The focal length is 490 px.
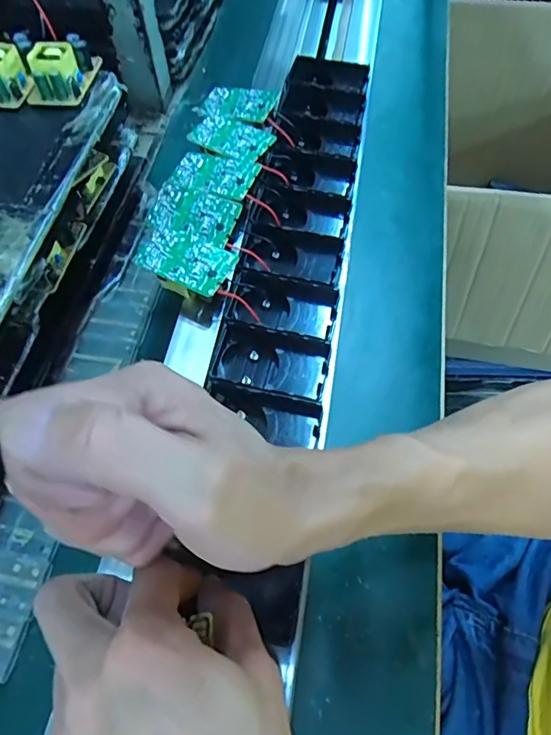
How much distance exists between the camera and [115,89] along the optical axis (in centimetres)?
35.5

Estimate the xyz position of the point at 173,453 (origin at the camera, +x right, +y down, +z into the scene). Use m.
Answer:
(-0.031, 0.026, 0.150)

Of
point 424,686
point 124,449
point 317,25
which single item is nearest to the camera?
point 124,449

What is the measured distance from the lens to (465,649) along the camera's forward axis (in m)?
0.389

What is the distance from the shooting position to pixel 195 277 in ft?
1.053

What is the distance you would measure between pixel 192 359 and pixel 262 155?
17.1 centimetres

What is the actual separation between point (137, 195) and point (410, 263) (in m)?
0.259

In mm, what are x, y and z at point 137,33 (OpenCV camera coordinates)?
(-131, -318, 471)

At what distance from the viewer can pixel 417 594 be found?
31.5 centimetres

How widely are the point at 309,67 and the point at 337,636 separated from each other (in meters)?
0.468

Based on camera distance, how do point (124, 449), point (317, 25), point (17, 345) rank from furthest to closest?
point (317, 25) > point (17, 345) > point (124, 449)

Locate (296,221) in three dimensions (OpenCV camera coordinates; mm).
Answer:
(17, -115, 390)

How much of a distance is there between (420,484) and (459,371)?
0.644 metres

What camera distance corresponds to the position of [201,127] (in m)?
0.397

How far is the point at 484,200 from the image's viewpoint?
53.2cm

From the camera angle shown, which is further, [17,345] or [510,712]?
[510,712]

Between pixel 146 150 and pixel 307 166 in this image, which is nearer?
pixel 307 166

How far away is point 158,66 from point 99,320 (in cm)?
28.8

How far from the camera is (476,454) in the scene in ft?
0.760

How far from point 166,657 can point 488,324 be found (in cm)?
58.0

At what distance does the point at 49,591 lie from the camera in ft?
0.680

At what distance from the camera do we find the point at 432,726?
28.3 cm

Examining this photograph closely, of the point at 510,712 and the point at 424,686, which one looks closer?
the point at 424,686
